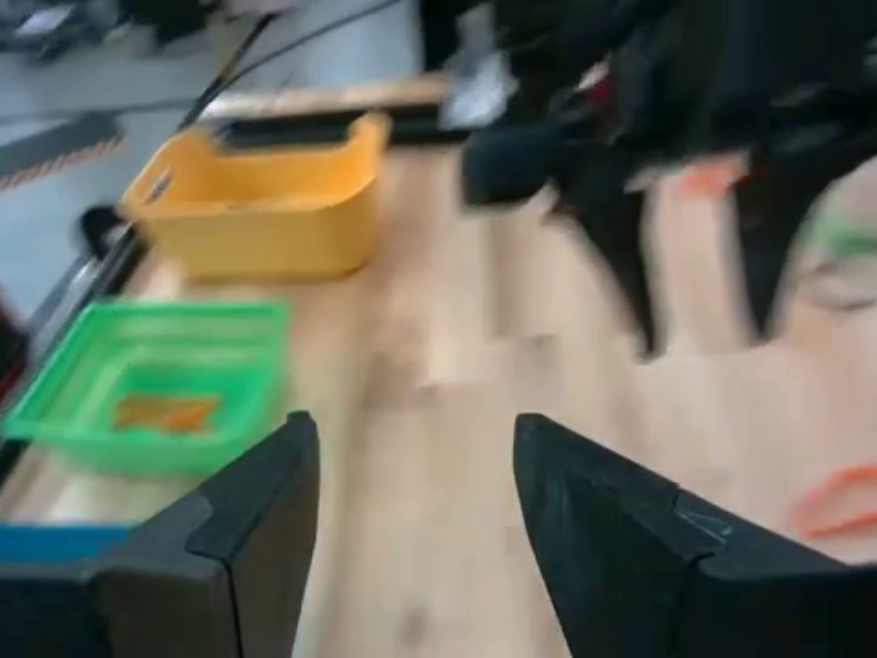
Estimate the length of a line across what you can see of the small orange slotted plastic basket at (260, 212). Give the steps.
Real size: about 19.6 cm
Opposite edges: (125, 214), (376, 193)
Apparent size = sqrt((376 - 125)^2 + (214 - 193)^2) = 252 px
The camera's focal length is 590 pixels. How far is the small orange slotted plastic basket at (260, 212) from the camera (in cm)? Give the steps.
Distance from the camera = focal length * real size / apparent size = 590 * 19.6 / 252 = 45.9 cm
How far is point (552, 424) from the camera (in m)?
0.099
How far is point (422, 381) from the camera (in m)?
0.398
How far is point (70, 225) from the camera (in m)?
2.301
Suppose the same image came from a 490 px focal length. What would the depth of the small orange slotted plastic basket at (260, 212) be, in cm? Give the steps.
Distance from the camera = focal length * real size / apparent size = 490 * 19.6 / 252 = 38.1 cm
